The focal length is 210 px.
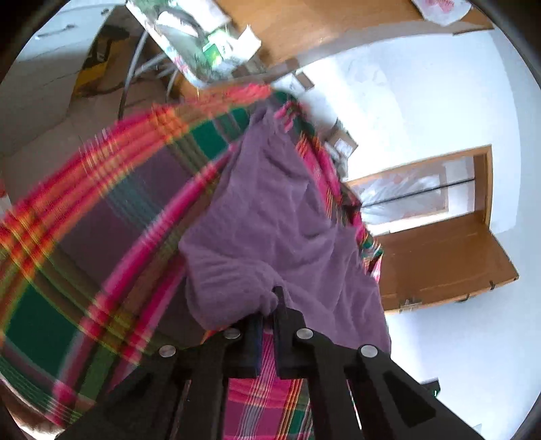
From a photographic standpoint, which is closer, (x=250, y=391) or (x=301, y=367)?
(x=301, y=367)

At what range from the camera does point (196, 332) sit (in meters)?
0.13

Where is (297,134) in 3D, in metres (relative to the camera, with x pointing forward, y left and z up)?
(0.378, -0.057, 0.208)

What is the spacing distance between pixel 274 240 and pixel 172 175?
4.30 inches

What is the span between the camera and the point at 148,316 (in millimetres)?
105

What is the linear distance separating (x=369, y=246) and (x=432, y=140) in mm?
1241

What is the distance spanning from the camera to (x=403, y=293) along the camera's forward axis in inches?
52.10

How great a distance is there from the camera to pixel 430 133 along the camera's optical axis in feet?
3.44

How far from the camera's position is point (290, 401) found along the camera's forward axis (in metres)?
0.20

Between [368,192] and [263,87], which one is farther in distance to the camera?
[368,192]

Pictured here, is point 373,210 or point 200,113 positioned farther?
point 373,210

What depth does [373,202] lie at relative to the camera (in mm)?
1904

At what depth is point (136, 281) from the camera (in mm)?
105

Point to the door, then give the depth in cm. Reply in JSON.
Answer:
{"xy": [440, 257], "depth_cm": 134.5}

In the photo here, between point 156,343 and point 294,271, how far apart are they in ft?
0.49

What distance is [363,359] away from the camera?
6.3 centimetres

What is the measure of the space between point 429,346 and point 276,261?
1731mm

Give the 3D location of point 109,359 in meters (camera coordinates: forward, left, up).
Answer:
(0.075, 0.089, -0.068)
